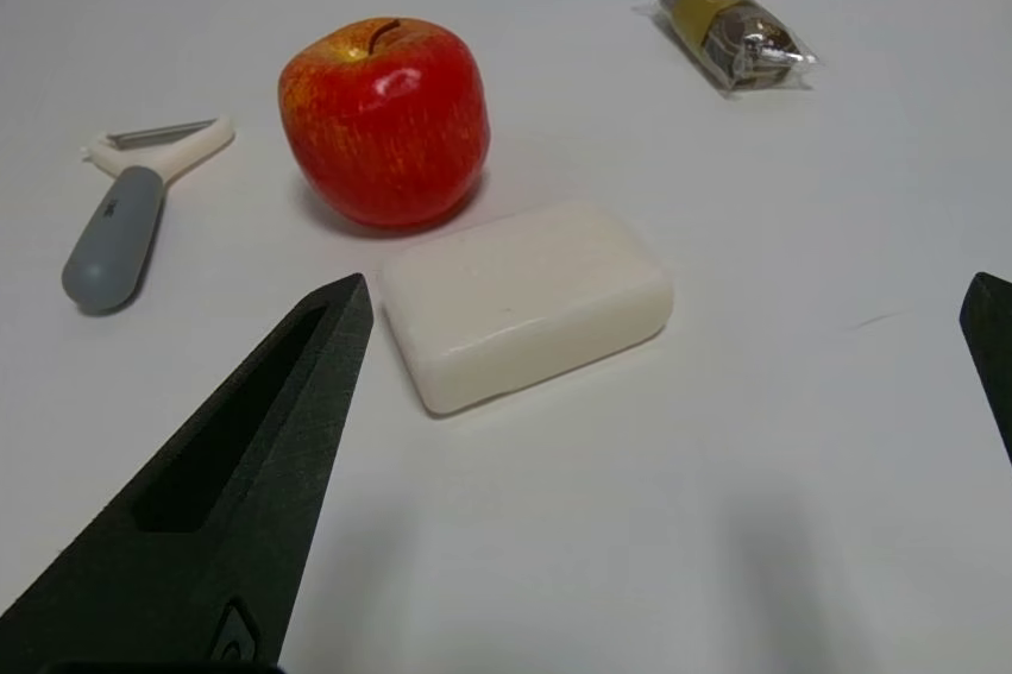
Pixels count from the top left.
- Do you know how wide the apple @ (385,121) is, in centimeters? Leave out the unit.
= 7.7
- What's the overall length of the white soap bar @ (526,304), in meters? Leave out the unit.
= 0.093
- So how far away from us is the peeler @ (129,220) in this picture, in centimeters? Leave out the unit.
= 32.7
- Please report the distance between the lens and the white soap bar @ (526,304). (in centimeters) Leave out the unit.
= 25.8
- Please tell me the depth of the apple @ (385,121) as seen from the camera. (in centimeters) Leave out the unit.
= 28.7
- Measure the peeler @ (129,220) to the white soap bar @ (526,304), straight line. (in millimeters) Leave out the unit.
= 192
